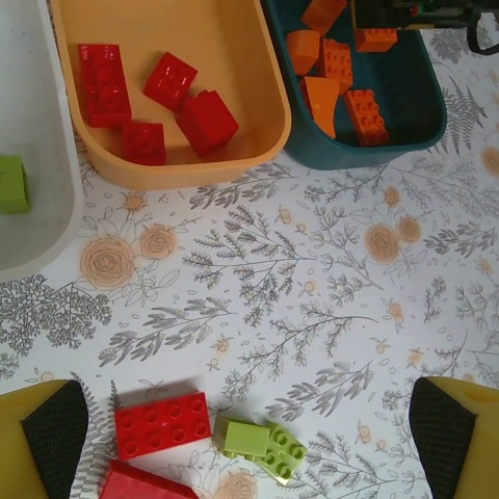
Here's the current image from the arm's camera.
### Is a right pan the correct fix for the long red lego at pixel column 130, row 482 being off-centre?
no

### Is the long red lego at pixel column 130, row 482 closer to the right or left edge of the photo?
left

